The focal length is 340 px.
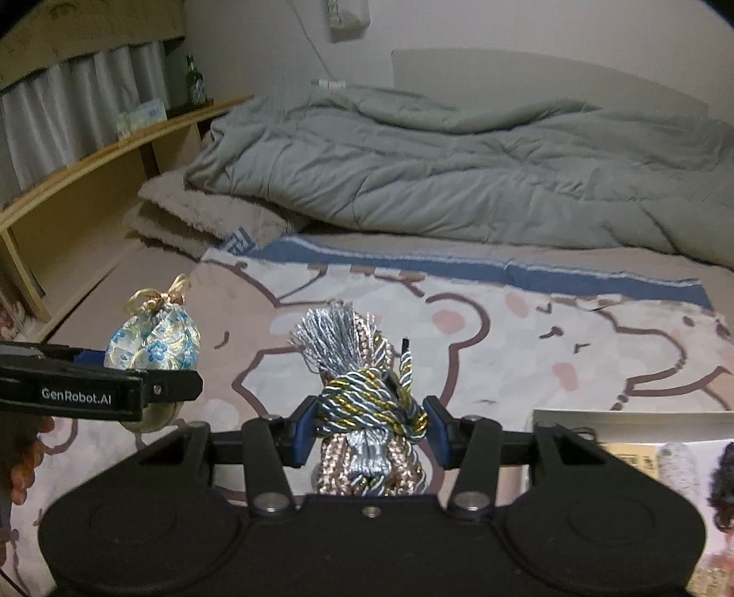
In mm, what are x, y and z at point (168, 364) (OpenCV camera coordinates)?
(-118, 26, 168)

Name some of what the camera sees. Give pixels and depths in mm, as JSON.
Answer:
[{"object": "white box", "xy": [642, 427], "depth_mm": 253}]

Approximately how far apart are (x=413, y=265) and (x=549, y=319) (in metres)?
0.238

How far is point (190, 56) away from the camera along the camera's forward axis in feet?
2.906

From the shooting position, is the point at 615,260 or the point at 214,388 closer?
the point at 214,388

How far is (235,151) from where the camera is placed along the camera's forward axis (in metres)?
0.626

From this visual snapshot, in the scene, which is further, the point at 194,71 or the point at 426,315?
the point at 194,71

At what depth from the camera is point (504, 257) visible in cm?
58.3

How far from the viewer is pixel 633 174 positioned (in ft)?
1.773

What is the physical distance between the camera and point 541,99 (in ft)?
2.578

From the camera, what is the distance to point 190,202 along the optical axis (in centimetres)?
66.3

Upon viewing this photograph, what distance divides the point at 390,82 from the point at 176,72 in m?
0.892

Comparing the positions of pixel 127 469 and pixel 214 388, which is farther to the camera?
pixel 214 388

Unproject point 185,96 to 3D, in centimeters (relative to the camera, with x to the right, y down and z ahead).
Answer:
(-77.1, -90.5, 101.4)

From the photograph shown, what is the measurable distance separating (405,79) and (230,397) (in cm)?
108.4

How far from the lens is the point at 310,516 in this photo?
0.052m

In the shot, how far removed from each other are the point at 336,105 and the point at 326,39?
405 millimetres

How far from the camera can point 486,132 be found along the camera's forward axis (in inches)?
31.64
